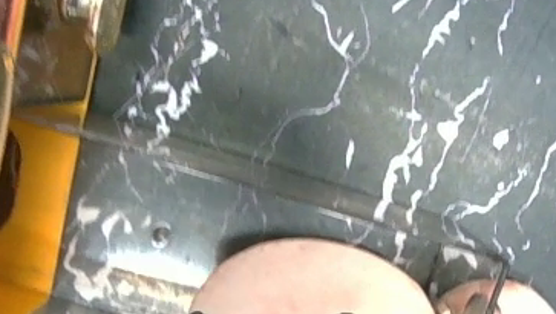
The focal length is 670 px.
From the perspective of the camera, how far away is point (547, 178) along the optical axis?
26.1cm

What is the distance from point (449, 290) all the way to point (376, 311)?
0.147 feet

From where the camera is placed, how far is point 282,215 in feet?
0.877

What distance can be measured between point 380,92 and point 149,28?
0.301ft

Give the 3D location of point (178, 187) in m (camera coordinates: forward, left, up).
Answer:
(0.269, 0.040, -0.013)

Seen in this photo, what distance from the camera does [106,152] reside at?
0.269 m

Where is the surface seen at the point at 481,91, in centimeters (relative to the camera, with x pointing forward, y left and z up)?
(25.9, -7.9, 2.5)

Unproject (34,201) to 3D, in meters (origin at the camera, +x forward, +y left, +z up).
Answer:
(0.266, 0.096, -0.018)

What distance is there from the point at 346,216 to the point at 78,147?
0.110m

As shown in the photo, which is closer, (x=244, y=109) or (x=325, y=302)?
(x=325, y=302)

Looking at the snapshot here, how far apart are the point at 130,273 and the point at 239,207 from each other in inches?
2.10

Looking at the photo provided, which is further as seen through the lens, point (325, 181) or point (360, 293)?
point (325, 181)

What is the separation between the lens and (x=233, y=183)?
0.267 m

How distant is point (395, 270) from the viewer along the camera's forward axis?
0.804 feet

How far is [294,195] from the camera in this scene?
0.266 metres

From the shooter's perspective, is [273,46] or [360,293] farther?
[273,46]

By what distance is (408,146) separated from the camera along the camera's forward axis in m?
0.262

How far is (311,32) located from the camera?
26.0 centimetres

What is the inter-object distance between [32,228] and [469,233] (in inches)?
6.90

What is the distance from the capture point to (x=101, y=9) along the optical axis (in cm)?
21.5

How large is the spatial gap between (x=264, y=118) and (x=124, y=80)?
56 mm
